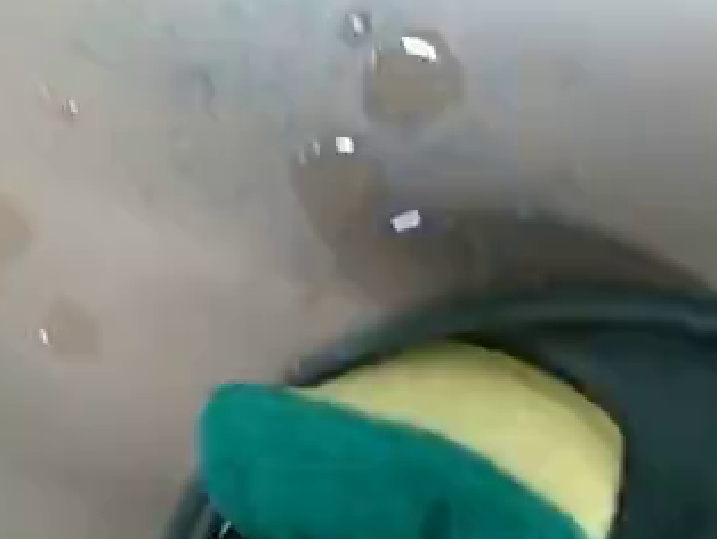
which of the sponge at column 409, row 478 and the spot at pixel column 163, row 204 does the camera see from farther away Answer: the spot at pixel column 163, row 204
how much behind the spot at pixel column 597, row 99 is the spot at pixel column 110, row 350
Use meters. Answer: 0.033 m
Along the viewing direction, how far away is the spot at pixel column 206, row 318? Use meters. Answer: 0.176 m
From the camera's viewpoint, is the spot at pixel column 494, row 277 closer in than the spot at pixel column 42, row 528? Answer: yes
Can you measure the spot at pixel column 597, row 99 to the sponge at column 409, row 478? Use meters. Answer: 0.071 m
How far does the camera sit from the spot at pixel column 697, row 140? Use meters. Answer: 0.148 m
